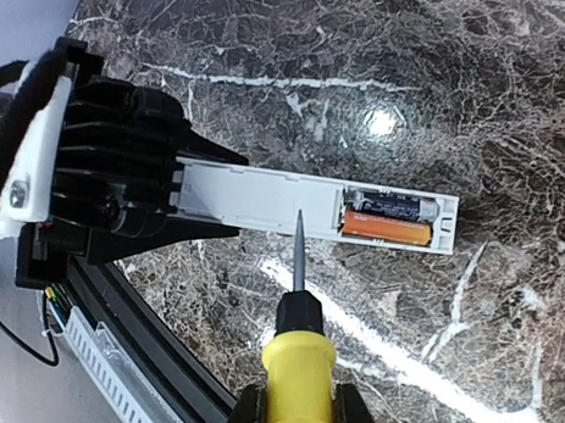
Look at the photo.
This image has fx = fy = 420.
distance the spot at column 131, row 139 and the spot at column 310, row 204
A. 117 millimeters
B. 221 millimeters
A
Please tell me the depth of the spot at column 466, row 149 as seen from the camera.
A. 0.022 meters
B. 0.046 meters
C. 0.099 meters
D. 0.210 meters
D
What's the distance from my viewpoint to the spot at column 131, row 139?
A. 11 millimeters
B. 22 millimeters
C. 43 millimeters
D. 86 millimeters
D
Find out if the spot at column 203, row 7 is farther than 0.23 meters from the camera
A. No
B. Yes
B
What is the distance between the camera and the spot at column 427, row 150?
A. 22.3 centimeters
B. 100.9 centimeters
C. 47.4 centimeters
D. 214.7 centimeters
A
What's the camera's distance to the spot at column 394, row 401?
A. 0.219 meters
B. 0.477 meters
A
